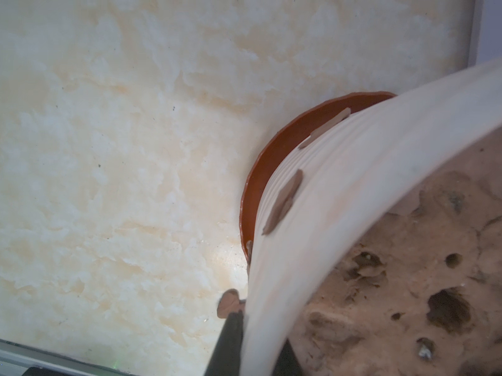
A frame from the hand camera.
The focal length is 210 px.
**Of pixel (347, 333) and pixel (225, 125), which has the smaller depth?
[a] pixel (347, 333) [b] pixel (225, 125)**
[a] pixel (347, 333)

**Farther one, pixel (250, 75) or pixel (63, 344)?
[a] pixel (250, 75) [b] pixel (63, 344)**
[b] pixel (63, 344)

**Give the depth of pixel (53, 62) relative to the camera.
[a] 19.0cm [b] 62.3cm [c] 34.4cm [d] 112.9cm**
[a] 19.0cm

**Give me the depth of pixel (384, 62).
[a] 9.9cm [b] 2.7cm [c] 5.1cm [d] 18.9cm**
[d] 18.9cm

**How far is pixel (83, 183) from where the picture was taken?
[a] 21.4cm [b] 102.9cm [c] 9.8cm [d] 47.0cm**
[a] 21.4cm

**What distance separates pixel (250, 75) from pixel (347, 333)?
[a] 31.6cm [b] 19.1cm**
[b] 19.1cm

**Let me check the distance from pixel (53, 62) to pixel (63, 344).
[a] 31.5cm [b] 61.5cm**
[a] 31.5cm

